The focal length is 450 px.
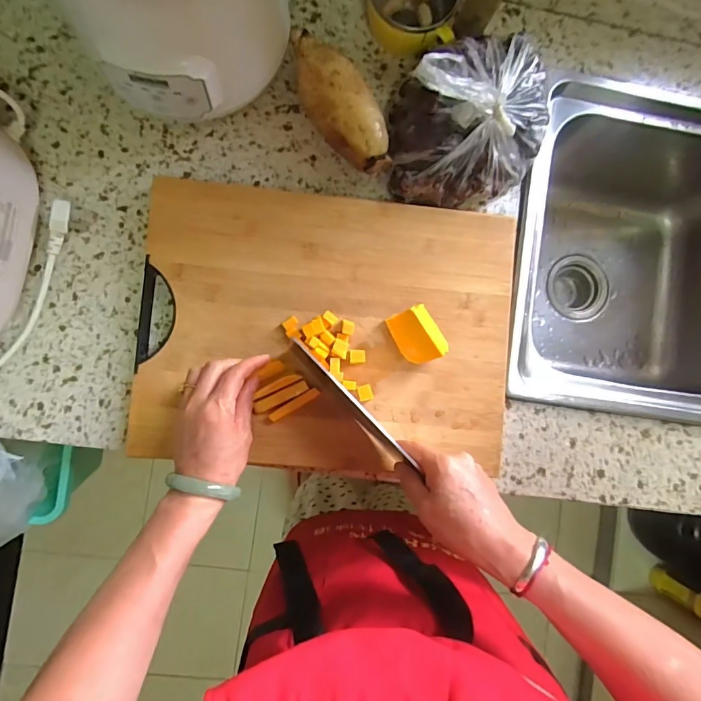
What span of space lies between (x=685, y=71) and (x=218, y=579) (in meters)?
1.397

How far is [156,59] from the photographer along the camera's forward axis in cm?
37.3

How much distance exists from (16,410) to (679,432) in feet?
2.479

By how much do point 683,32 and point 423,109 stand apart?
0.369 meters

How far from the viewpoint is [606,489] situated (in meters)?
0.531

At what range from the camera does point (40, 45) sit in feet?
1.581

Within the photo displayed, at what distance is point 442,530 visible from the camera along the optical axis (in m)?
0.364

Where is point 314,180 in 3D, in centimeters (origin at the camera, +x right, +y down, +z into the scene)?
(-4.1, -19.4, 50.8)

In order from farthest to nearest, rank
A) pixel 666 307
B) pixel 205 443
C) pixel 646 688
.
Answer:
pixel 666 307 > pixel 205 443 > pixel 646 688

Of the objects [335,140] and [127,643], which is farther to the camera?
[335,140]

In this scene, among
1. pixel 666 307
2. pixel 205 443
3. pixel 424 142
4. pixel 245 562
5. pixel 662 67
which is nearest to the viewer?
pixel 205 443

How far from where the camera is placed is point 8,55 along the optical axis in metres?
0.478

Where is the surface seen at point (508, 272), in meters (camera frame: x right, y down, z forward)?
(0.180, -0.089, 0.507)

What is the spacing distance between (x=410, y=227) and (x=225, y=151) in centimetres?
22.5

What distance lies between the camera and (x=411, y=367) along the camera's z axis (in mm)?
491

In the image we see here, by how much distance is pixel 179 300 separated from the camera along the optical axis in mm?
463

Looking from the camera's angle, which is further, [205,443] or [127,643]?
[205,443]

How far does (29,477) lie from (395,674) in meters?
0.429

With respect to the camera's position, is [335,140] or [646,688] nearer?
[646,688]

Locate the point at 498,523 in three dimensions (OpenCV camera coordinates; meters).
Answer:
(0.119, 0.138, 0.357)

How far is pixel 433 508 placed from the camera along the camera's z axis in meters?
0.371

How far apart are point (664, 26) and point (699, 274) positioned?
369 mm

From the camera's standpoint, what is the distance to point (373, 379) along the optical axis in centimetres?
48.6
